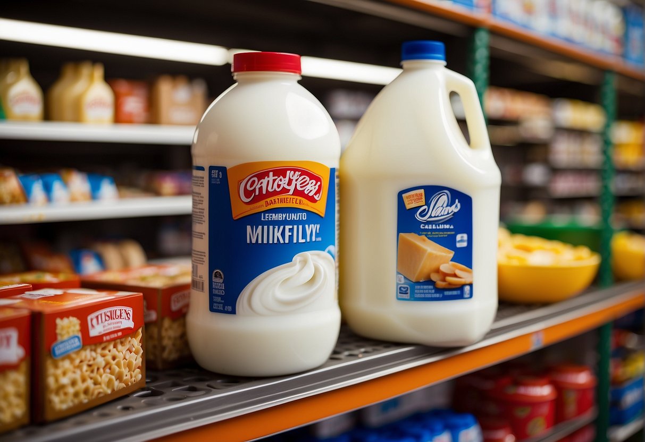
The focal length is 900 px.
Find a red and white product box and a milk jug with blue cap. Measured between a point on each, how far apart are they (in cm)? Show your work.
Red and white product box: at (82, 348), depth ≈ 65.2 cm
Milk jug with blue cap: at (419, 211), depth ≈ 79.1 cm
Gap in the image plane ≈ 27.9 cm
Depth gap = 79.1 − 65.2 = 13.9 cm
Straight-line distance = √(gap in the image plane² + depth gap²) = √(27.9² + 13.9²) = 31.2 cm
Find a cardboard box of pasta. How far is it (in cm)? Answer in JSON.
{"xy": [157, 306], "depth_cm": 74.1}
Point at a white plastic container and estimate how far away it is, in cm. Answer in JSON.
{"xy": [264, 224], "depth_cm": 70.8}
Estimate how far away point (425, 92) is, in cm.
80.5
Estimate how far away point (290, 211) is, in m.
0.713
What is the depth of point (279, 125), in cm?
70.2
